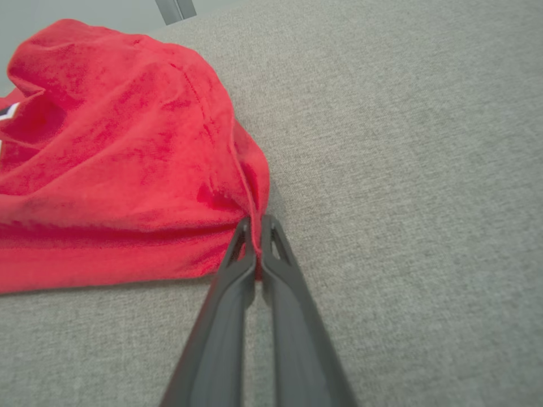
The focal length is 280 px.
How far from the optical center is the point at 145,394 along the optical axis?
0.320ft

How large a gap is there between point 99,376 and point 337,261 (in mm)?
104

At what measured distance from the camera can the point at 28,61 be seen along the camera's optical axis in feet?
0.553

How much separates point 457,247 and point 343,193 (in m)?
0.046

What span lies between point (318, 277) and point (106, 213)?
0.095m

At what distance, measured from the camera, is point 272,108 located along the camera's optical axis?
0.547 ft

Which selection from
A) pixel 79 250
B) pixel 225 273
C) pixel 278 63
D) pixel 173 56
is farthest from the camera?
pixel 278 63

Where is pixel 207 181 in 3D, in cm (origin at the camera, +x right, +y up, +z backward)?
(-2.9, 1.0, -12.5)

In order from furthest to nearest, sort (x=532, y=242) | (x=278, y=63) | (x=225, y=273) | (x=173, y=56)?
1. (x=278, y=63)
2. (x=173, y=56)
3. (x=532, y=242)
4. (x=225, y=273)

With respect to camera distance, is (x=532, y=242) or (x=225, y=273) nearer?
(x=225, y=273)

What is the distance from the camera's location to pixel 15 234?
0.415 feet

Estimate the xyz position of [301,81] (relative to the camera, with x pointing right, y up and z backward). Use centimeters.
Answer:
(1.9, 7.7, -17.7)

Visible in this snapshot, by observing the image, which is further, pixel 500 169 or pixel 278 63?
pixel 278 63

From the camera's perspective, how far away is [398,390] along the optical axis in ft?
0.291

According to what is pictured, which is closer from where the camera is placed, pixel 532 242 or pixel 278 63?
pixel 532 242

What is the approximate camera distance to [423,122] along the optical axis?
5.56 inches

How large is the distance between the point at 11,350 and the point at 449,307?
0.591 feet

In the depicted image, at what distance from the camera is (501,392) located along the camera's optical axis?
8.5 centimetres

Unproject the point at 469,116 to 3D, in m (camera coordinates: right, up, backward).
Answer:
(0.094, 0.041, -0.138)

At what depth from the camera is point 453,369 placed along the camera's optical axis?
0.089m

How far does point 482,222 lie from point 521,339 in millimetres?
40

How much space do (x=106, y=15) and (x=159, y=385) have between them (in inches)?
28.50

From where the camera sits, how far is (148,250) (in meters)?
0.120
